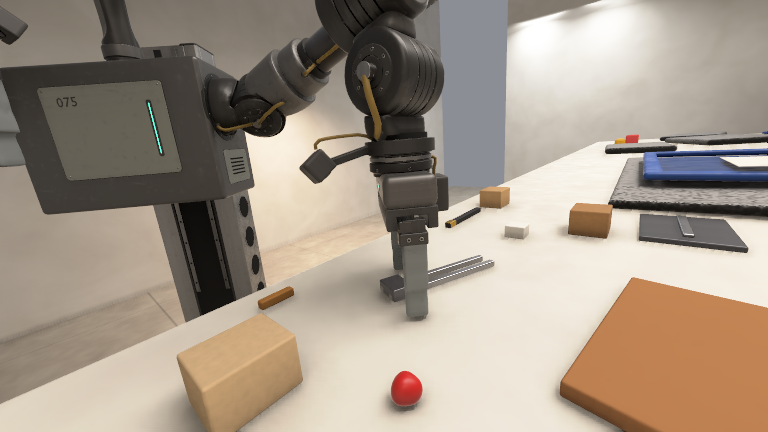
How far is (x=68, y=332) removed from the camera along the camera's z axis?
5.705ft

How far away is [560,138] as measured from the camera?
13.196ft

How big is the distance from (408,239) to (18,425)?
11.70 inches

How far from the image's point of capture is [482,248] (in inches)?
17.11

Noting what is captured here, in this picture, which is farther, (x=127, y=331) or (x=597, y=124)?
(x=597, y=124)

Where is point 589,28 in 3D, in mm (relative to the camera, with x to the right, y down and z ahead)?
(2515, -2295, 3560)

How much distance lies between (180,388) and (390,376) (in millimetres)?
156

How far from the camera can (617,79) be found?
3504 millimetres

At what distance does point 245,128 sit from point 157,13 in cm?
235.0

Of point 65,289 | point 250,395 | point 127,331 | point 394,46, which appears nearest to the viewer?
point 250,395

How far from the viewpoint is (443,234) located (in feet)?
1.68

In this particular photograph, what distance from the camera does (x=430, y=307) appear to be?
0.29 meters

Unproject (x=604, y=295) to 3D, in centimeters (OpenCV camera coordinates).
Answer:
(21.9, 7.9, 28.9)

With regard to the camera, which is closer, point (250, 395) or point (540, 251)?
point (250, 395)

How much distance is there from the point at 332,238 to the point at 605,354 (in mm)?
3009

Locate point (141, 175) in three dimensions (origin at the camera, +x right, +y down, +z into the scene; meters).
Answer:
(-0.475, -0.079, 0.570)

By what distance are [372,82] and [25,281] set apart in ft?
8.67

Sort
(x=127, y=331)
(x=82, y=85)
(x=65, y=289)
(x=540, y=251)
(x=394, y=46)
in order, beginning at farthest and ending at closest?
(x=65, y=289)
(x=127, y=331)
(x=82, y=85)
(x=540, y=251)
(x=394, y=46)

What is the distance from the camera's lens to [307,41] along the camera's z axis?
513 mm

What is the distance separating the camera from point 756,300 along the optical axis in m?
0.26

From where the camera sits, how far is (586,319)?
255mm

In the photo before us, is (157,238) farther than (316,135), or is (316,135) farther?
(316,135)

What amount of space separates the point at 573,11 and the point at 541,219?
4.49 metres
